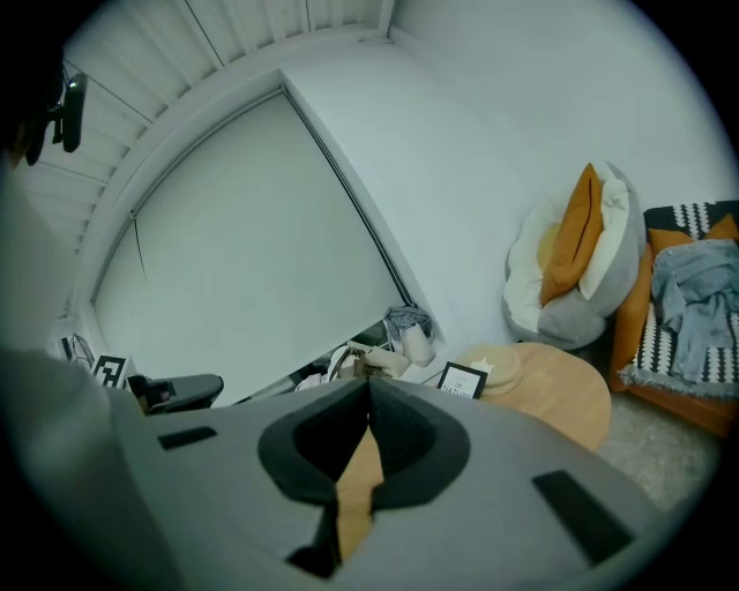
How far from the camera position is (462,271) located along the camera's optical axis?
831 mm

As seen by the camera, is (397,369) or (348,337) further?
(348,337)

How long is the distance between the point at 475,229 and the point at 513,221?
1.077ft

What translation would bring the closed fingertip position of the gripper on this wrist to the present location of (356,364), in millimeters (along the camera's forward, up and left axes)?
(708, -297, 56)

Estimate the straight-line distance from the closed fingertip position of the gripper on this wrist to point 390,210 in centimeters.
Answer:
79.9

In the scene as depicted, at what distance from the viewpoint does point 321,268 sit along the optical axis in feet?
3.282

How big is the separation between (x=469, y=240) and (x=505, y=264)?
0.301 meters

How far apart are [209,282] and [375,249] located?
1095mm

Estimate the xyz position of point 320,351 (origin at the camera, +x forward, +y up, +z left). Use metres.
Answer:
(1.052, -0.373, 0.308)

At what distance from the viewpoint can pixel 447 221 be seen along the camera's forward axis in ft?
2.620

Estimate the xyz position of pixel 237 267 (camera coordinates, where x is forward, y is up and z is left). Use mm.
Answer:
(912, 155, 803)

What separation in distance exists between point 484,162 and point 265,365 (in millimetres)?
1879

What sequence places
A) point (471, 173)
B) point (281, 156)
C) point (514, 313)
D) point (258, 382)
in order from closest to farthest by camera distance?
point (514, 313), point (471, 173), point (281, 156), point (258, 382)

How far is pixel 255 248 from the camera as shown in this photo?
921 millimetres

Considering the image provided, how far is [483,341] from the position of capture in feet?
2.925

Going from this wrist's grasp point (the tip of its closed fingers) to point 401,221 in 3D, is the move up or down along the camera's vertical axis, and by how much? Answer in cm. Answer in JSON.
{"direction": "up", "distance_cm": 38.8}

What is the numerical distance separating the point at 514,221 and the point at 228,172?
6.160 feet

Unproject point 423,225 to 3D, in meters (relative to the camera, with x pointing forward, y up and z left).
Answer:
(0.787, 0.322, -0.260)

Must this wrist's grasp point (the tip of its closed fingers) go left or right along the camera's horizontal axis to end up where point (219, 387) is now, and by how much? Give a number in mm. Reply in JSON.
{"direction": "left", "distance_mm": 199}

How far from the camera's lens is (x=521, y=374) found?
385 millimetres

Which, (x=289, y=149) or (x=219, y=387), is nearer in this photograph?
(x=219, y=387)

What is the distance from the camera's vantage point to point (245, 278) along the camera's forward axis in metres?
0.927

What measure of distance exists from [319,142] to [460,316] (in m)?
1.375

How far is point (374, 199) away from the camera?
75.6 centimetres

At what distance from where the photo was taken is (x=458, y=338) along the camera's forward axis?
0.862 metres

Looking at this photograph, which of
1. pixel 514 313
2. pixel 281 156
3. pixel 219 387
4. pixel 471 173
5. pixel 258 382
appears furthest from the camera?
pixel 258 382

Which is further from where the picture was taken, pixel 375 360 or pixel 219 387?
pixel 375 360
